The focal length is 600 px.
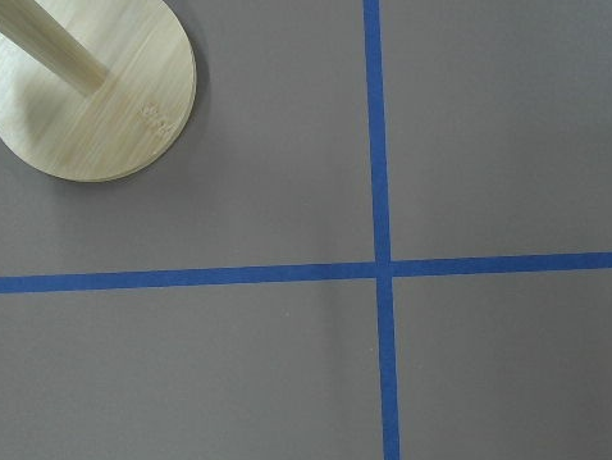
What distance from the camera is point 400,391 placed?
14.09 inches

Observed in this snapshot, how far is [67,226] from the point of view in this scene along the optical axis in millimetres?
374

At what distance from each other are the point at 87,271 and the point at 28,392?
8.2cm

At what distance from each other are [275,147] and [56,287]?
6.28 inches

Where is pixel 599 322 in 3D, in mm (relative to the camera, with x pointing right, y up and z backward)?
(180, -56, -356)

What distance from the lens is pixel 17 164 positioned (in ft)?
1.24

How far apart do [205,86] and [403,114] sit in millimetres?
125

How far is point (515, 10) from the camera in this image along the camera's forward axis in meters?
0.37

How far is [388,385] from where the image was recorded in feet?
1.18

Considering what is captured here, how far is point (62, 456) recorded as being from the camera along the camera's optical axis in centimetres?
36.4

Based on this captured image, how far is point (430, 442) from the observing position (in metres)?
0.35

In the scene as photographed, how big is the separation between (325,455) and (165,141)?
0.21m

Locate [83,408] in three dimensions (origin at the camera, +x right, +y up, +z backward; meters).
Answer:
(-0.135, -0.109, -0.365)

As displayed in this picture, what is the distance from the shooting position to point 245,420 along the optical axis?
14.20 inches

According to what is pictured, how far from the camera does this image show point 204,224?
37.1 centimetres

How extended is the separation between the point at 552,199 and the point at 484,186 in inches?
1.68

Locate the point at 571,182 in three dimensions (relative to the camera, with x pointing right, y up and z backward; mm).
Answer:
(164, 29, -363)

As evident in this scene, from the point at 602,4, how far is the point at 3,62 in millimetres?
371
